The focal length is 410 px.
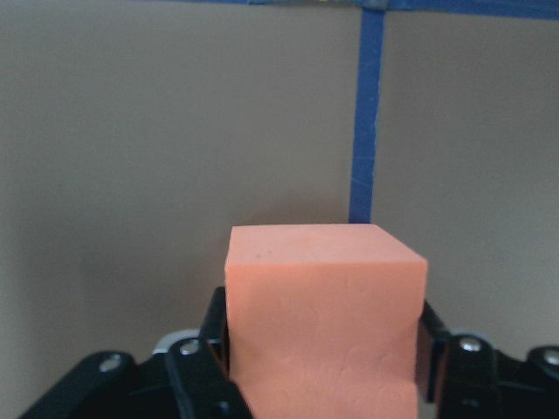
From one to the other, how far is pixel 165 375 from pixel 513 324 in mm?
165

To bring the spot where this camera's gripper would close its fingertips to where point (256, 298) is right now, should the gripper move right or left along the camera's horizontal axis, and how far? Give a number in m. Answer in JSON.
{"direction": "left", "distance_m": 0.020}

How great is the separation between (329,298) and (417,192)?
0.251 ft

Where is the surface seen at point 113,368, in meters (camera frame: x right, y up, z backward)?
(-0.043, -0.040, -0.101)

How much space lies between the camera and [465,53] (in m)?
0.168

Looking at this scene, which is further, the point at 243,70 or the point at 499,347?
the point at 499,347

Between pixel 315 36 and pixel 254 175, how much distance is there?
0.061 meters

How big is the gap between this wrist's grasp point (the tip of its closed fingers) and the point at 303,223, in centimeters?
3.6

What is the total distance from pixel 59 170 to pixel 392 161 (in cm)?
13.6

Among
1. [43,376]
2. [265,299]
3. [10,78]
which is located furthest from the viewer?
[43,376]

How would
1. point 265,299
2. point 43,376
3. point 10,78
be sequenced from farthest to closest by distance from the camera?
point 43,376, point 10,78, point 265,299

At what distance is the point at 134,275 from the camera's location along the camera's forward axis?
17.3cm

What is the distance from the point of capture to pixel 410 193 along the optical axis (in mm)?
176

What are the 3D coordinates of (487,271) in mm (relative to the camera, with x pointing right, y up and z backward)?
(91, -29, -185)

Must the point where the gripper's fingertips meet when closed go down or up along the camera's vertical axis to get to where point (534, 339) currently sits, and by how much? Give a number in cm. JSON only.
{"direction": "down", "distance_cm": 2.4}

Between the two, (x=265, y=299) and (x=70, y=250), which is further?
(x=70, y=250)

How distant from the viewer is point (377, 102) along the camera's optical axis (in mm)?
168

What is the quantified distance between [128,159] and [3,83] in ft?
0.176

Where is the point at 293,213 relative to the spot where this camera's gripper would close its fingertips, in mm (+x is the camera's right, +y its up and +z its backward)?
(-8, 36, -14)

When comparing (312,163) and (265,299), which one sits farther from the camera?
(312,163)

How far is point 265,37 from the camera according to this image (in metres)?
0.160

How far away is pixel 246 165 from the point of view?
16.8cm

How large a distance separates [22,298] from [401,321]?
153 mm

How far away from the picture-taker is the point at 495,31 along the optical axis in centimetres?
16.7

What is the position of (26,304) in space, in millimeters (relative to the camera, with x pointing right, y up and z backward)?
(-110, -41, -172)

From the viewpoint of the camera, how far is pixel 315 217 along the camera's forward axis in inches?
6.87

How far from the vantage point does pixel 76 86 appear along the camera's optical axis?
0.158 metres
